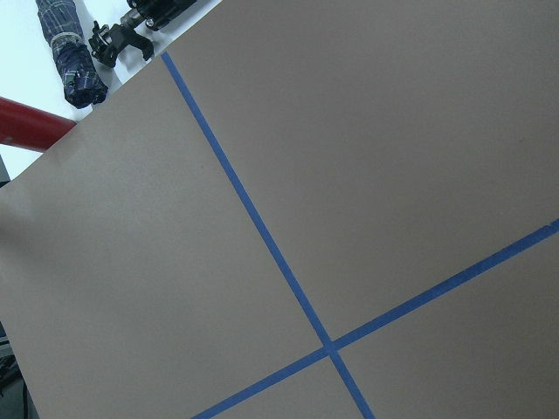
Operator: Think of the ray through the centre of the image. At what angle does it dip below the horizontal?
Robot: 71 degrees.
